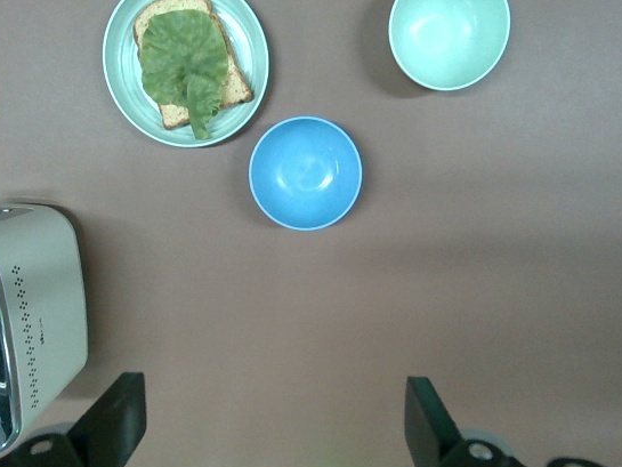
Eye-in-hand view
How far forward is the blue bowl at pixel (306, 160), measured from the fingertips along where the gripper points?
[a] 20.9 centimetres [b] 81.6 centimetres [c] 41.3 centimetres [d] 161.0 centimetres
c
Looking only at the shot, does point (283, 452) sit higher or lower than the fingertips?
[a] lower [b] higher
a
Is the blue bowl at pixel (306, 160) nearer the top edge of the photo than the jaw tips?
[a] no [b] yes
b
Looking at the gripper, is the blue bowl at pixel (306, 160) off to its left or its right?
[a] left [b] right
b
